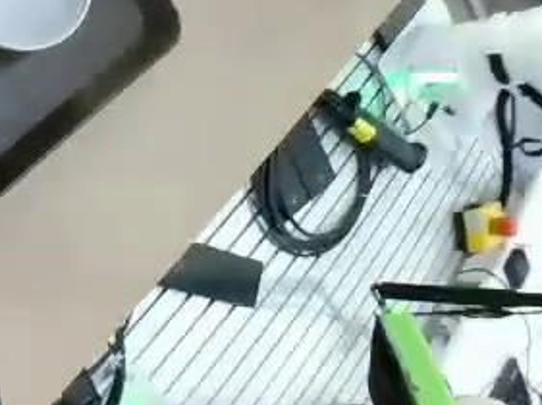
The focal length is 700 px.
(1) Check if the spot at (53, 203) is closer to camera than the spot at (298, 153). (Y/N)
Solution: Y
(2) How far would I have to move to get from the spot at (53, 203) to the spot at (124, 116) in a straight line? Give it in millimeters.
Solution: 101 millimeters
(3) distance camera the spot at (124, 116)
Give it in millimeters.
Solution: 589 millimeters
